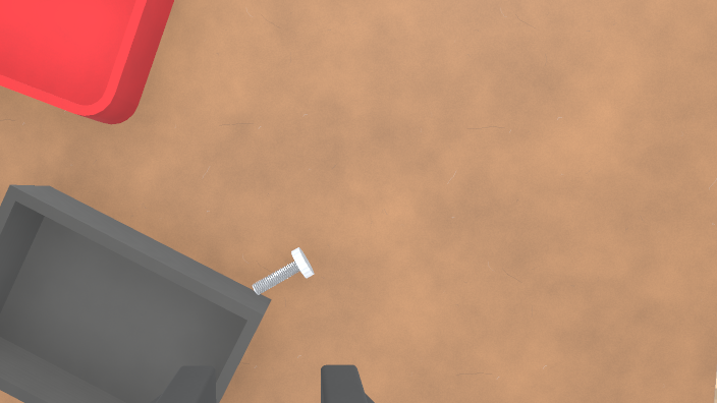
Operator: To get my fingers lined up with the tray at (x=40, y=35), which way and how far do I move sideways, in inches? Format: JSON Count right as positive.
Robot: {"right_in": -6.2}
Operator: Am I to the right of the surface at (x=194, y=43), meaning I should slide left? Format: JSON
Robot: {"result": true}
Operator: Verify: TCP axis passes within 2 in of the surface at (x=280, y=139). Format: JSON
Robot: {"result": false}
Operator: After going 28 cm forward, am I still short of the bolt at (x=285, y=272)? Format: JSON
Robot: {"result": false}
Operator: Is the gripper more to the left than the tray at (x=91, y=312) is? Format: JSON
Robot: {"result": false}
